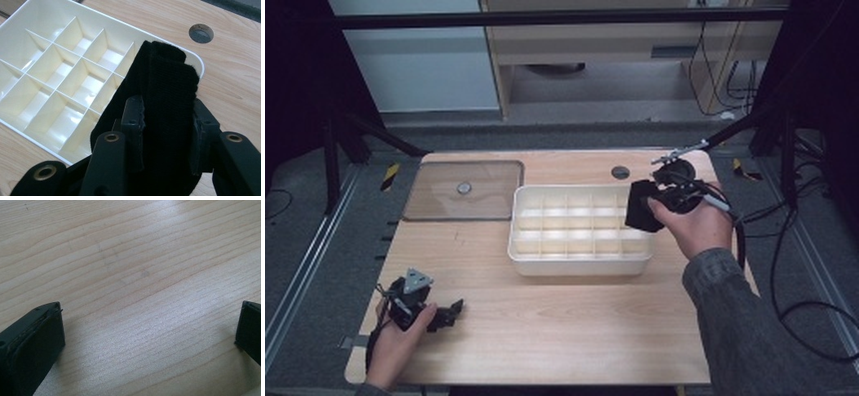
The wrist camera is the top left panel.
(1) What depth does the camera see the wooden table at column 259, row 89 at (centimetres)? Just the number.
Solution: 28.9
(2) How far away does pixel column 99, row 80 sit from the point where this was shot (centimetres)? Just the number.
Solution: 31.3
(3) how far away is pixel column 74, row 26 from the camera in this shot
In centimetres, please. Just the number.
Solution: 31.6
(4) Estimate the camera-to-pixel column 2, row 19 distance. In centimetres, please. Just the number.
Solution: 38.5
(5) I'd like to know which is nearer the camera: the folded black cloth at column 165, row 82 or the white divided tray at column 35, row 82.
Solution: folded black cloth
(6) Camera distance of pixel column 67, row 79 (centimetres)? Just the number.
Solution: 27.4
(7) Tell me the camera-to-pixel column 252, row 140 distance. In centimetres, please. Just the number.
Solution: 26.0
